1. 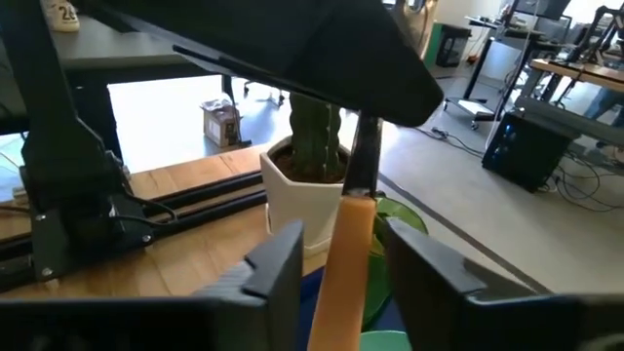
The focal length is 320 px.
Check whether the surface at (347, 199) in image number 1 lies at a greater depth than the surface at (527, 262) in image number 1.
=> Nope
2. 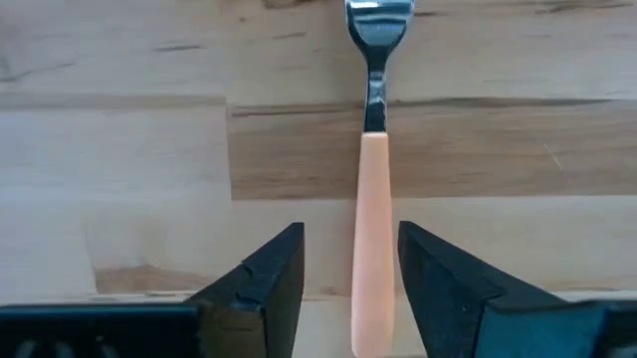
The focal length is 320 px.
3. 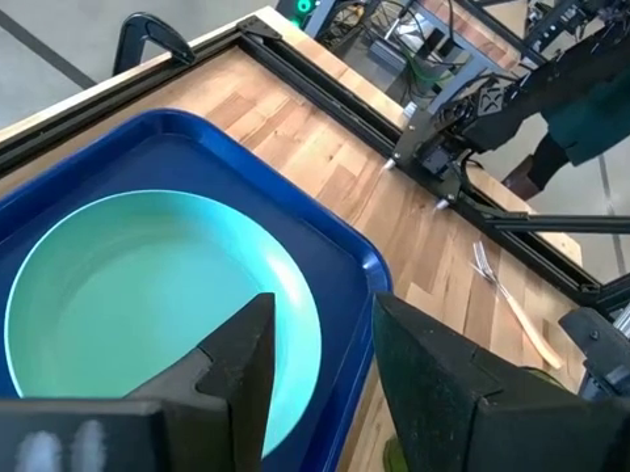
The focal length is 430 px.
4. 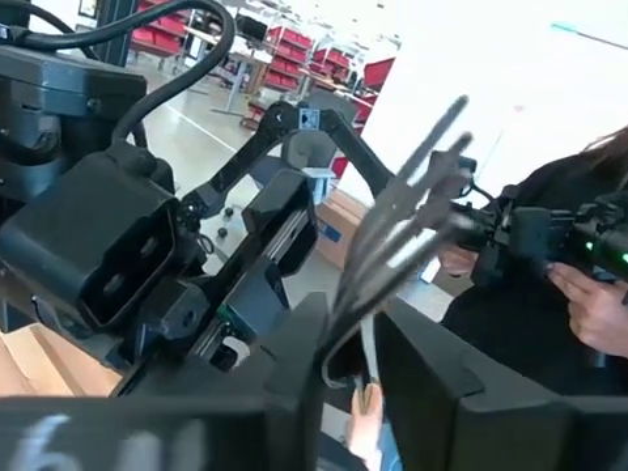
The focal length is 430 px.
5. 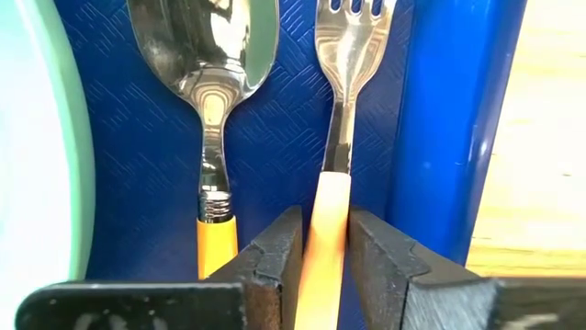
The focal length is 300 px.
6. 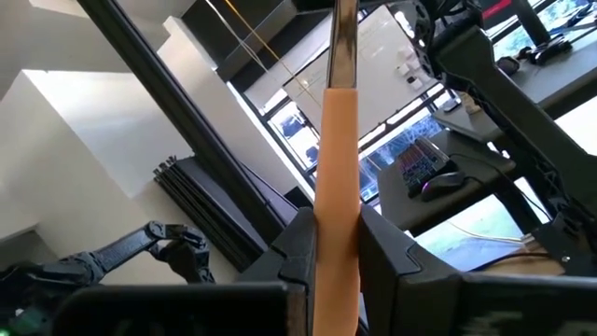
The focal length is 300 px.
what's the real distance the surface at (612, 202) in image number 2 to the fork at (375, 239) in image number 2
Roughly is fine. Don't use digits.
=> Thirteen centimetres
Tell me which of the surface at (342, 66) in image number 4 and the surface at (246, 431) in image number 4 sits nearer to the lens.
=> The surface at (246, 431) in image number 4
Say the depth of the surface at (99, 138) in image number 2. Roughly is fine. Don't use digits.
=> Thirteen centimetres
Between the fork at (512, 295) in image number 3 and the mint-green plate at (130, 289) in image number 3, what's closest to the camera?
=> The mint-green plate
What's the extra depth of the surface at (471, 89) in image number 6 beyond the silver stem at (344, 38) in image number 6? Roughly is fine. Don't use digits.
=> Thirty-one centimetres
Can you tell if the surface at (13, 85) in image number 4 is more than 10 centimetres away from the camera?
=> Yep
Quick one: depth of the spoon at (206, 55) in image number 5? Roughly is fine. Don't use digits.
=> Nine centimetres
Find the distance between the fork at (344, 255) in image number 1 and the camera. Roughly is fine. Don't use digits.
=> Ten centimetres
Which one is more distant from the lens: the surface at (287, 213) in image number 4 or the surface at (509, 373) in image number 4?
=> The surface at (287, 213) in image number 4
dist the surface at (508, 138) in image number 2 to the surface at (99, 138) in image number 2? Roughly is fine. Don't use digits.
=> Eighteen centimetres
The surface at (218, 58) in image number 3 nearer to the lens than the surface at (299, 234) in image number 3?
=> Nope
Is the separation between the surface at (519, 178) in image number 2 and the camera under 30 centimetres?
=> Yep
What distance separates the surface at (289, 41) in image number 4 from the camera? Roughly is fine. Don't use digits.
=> Four hundred forty-eight centimetres
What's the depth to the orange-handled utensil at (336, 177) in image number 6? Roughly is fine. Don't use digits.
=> Ten centimetres
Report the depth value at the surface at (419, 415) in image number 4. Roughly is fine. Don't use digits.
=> Seven centimetres
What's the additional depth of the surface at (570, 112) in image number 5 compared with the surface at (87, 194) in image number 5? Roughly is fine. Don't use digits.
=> Three centimetres
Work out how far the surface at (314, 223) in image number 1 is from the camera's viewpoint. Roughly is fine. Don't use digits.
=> Forty-three centimetres
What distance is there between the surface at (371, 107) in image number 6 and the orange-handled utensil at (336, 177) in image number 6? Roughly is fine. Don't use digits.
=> Two hundred eighty-nine centimetres
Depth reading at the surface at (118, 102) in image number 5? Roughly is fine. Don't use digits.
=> Ten centimetres
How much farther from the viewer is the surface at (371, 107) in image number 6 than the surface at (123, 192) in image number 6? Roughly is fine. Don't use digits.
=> Fifty-one centimetres
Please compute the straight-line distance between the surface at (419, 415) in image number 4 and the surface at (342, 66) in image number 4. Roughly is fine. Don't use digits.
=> Four hundred fifty-six centimetres
